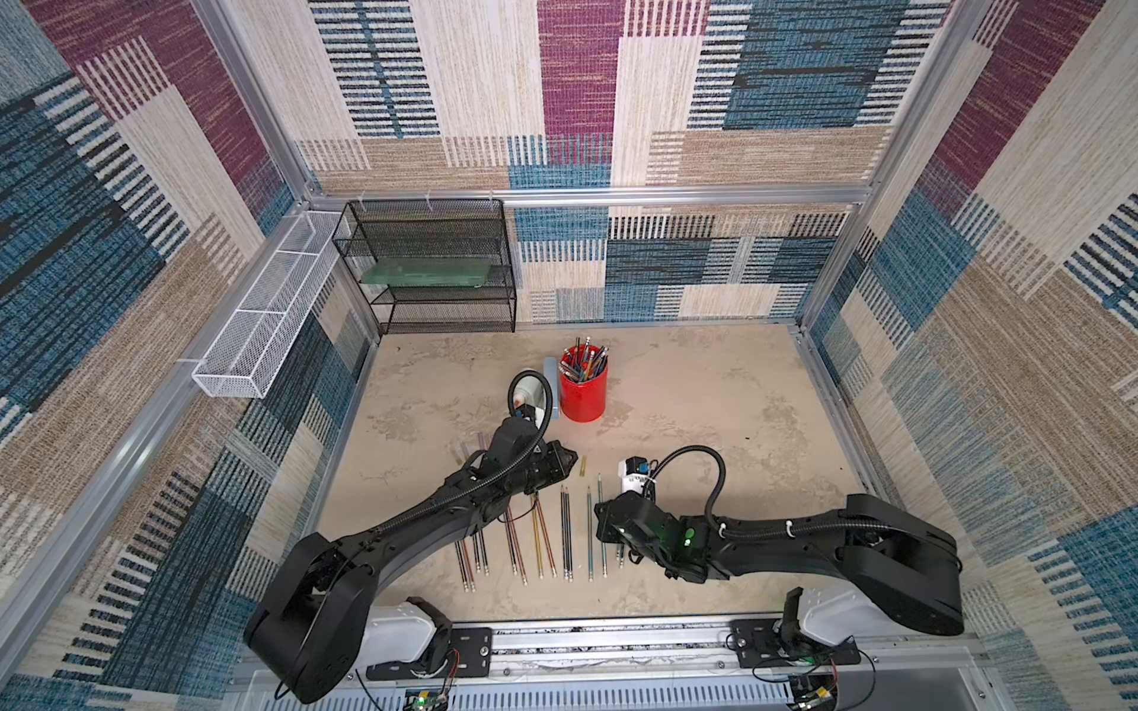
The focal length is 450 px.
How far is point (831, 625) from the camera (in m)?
0.59
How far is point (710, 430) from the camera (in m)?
1.02
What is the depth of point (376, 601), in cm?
47.4
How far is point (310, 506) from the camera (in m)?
0.96
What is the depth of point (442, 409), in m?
1.07
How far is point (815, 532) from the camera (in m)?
0.50
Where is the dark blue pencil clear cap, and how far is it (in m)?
(561, 487), 0.942 m
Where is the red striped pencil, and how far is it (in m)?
(469, 573), 0.831 m
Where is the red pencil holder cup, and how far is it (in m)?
(583, 367), 0.964 m
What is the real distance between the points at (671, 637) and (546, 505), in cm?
32.4
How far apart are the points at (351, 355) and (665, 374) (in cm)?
80.2
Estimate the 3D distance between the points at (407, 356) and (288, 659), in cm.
84.2
